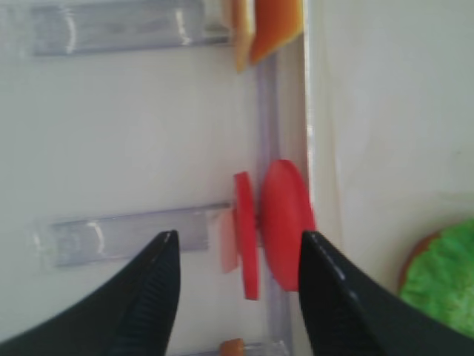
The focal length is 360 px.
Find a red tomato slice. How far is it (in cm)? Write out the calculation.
Position in the image: (286, 215)
Opposite edges: (278, 160), (297, 290)
Size in pixels = √((297 - 278)² + (290 - 160)²) = 131 px
Actual size ≈ 7.7 cm
Distance from the camera = focal length · actual size / size in pixels = 360 · 7.7 / 131 = 21.2 cm
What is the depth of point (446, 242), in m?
0.26
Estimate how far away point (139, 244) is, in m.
0.27
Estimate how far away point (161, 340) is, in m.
0.10
